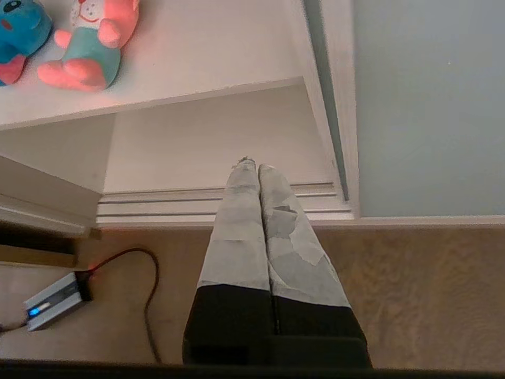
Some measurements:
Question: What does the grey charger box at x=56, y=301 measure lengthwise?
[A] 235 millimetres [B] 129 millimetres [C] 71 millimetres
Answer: A

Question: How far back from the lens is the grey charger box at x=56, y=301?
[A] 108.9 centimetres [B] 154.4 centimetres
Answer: A

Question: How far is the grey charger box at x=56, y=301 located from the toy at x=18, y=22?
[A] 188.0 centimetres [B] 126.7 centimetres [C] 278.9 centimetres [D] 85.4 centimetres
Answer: D

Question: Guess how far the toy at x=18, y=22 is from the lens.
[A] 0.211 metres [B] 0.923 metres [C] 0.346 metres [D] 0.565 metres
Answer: D

